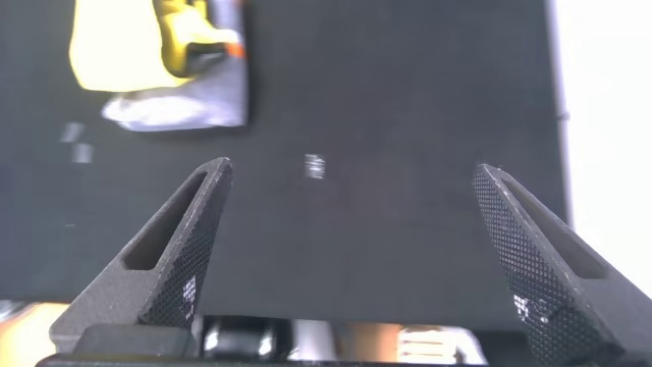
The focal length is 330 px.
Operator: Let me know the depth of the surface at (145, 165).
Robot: 43.1 centimeters
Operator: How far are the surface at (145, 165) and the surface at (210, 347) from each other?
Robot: 24.2 centimeters
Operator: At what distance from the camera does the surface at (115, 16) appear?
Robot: 37.5 centimeters
